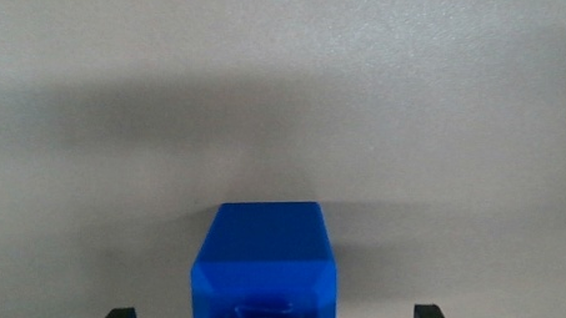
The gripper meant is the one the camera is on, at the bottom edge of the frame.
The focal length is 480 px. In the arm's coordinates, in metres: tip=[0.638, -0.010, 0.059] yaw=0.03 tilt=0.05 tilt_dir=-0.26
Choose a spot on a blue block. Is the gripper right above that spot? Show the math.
Blue block: pixel (264, 278)
Spot straight below the gripper: (280, 304)
Error right in the picture ≈ -0.005 m
Error up in the picture ≈ 0.010 m
Picture right, in the arm's axes = (cos(yaw), sin(yaw)) = (cos(0.03), sin(0.03)) = (1.000, 0.030)
Picture up, in the arm's axes = (-sin(yaw), cos(yaw)) = (-0.030, 1.000)
Move = error right × picture right + error up × picture up = -0.005 × (1.000, 0.030) + 0.010 × (-0.030, 1.000) = (-0.005, 0.010) m
New position = tip + move = (0.638, -0.010) + (-0.005, 0.010) = (0.633, 0.000) m
Length of the move = √((-0.005)² + 0.010²) = 0.011 m
Lined up (within 0.02 m)? 0.011 < 0.02, so yes
